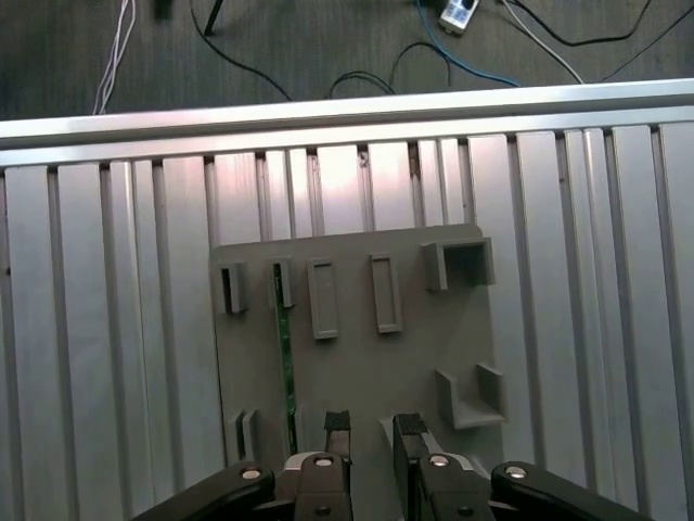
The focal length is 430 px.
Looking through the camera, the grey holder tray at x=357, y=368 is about 0.322m away.
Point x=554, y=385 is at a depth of 0.335m.
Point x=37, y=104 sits 1.162m from the camera.
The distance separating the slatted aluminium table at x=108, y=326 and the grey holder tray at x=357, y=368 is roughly 0.191m.
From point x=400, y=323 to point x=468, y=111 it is 0.177m.
